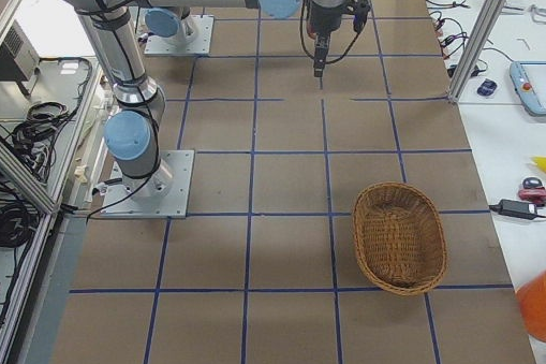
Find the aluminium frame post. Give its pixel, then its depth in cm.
(495, 6), 110.0 cm
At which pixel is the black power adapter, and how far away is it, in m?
(506, 205), 1.262 m
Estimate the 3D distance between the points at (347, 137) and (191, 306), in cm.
75.0
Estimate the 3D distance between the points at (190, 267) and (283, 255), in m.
0.264
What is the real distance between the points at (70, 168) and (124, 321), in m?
1.474
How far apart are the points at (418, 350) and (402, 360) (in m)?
0.048
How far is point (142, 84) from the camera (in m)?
1.039
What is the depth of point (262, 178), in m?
1.252
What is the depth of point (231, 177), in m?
1.256
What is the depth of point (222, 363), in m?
0.973
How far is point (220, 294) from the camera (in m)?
1.058
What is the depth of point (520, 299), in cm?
105.2
